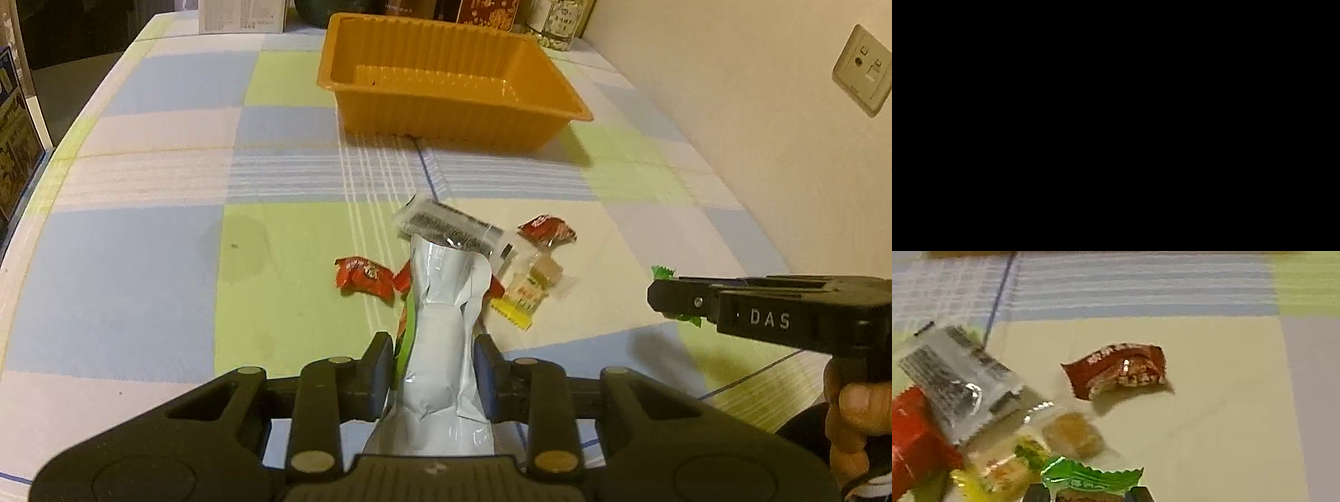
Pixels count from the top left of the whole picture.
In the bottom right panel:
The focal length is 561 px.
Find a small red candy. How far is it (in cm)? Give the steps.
Location: (1119, 369)
Endpoints: (1067, 378), (1165, 361)
Span in pixels = √((1165 - 1067)² + (378 - 361)²) = 99 px
Actual span ≈ 5.1 cm
Depth = focal length · actual span / span in pixels = 561 · 5.1 / 99 = 28.9 cm
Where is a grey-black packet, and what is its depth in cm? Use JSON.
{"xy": [962, 384], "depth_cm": 28.2}
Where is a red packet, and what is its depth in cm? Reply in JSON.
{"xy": [905, 444], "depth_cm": 25.0}
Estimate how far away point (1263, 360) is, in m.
0.284
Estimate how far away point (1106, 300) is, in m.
0.337
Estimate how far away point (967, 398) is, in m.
0.277
